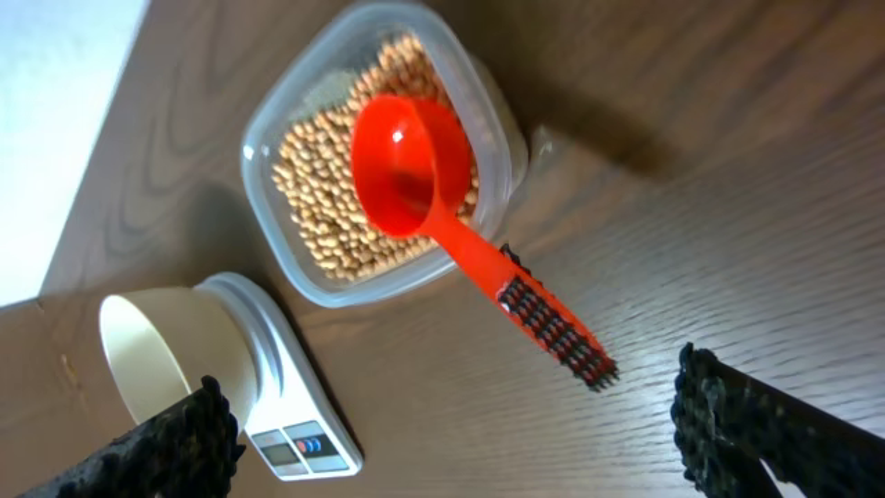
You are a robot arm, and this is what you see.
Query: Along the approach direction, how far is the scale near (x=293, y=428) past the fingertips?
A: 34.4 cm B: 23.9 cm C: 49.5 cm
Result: B: 23.9 cm
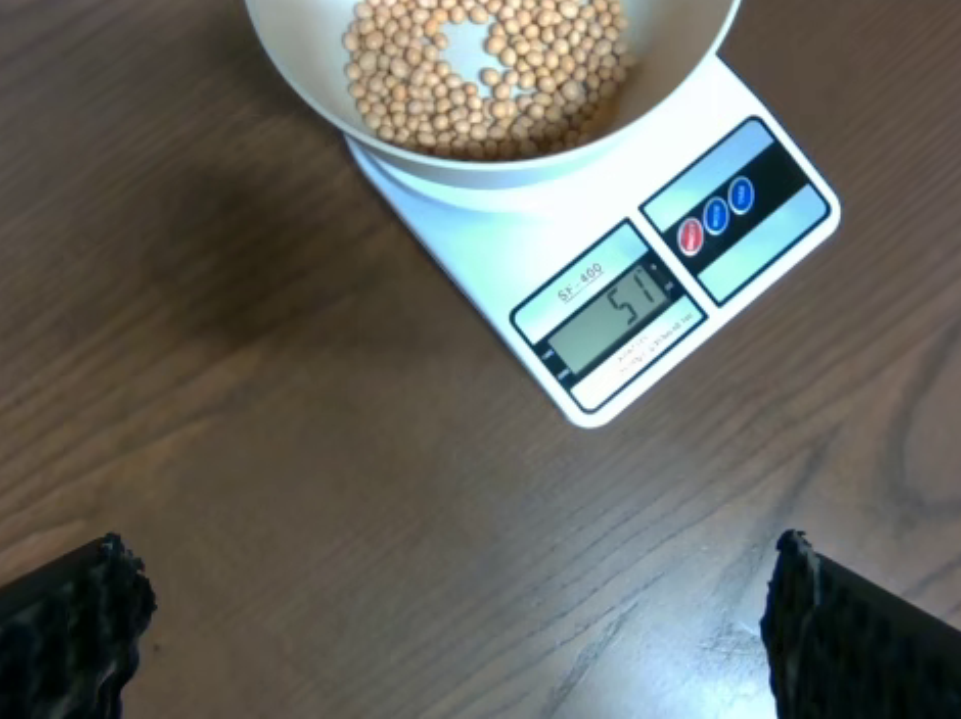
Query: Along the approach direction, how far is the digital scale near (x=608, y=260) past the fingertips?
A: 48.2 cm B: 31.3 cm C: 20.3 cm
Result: C: 20.3 cm
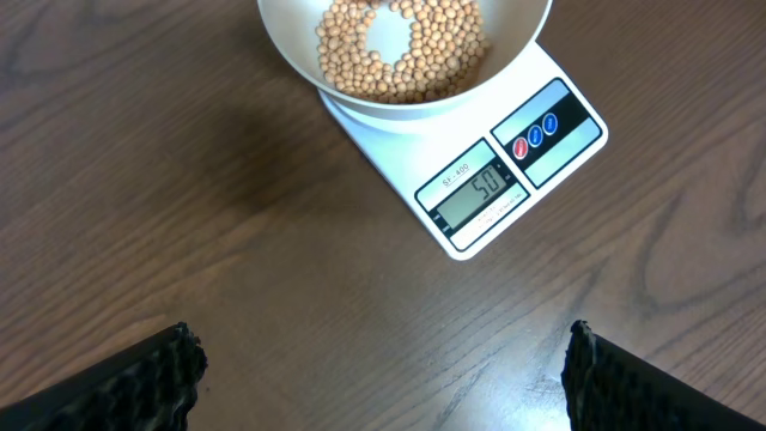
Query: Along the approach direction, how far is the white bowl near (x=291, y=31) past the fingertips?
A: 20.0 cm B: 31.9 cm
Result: A: 20.0 cm
